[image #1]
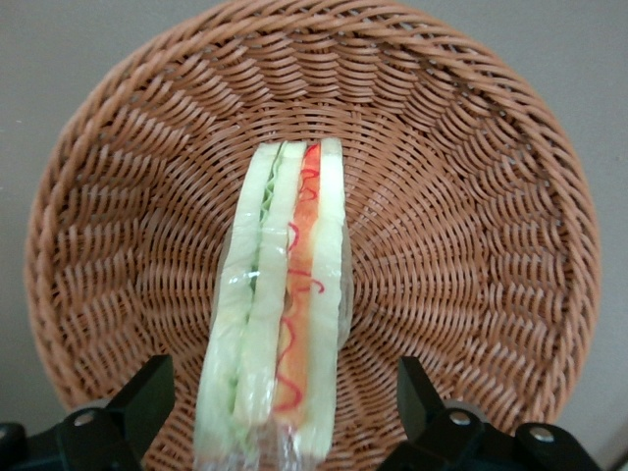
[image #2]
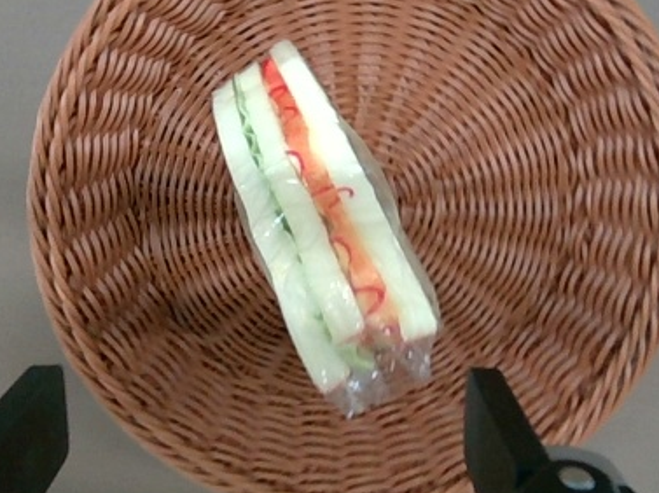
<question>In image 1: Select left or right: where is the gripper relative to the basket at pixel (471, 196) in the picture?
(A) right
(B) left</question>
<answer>B</answer>
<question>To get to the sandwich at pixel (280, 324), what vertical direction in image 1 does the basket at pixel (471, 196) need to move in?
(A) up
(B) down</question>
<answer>B</answer>
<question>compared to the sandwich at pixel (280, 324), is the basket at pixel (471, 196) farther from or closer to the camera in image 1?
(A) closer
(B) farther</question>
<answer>B</answer>
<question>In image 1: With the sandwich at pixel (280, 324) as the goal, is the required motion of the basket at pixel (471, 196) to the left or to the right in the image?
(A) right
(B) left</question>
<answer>B</answer>
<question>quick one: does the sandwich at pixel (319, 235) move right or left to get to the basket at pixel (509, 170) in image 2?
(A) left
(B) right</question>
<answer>B</answer>
